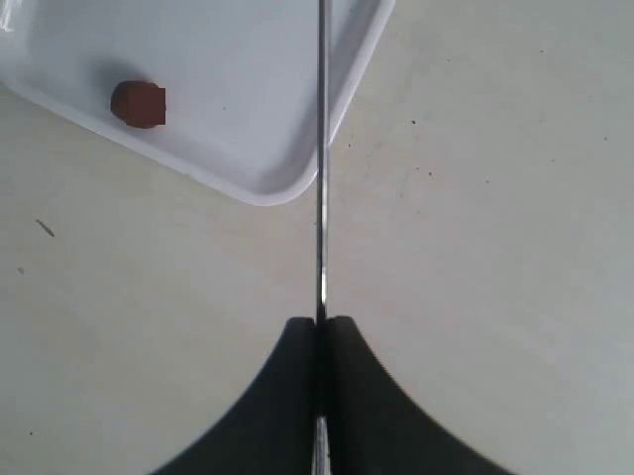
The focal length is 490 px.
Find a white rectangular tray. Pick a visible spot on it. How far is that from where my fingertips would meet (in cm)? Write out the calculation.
Where the fingertips would meet: pixel (321, 355), depth: about 12.0 cm
White rectangular tray: pixel (234, 61), depth: about 25.2 cm
Forward = object depth - fingertip depth = 25.2 - 12.0 = 13.2 cm
Right of the fingertips: about -4.3 cm
Down from the fingertips: about -11.4 cm
Total distance = sqrt(forward^2 + right^2 + down^2) = sqrt(13.2^2 + (-4.3)^2 + (-11.4)^2) = 18.0 cm
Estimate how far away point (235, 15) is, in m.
0.25
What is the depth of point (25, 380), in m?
0.31
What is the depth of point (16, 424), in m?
0.31
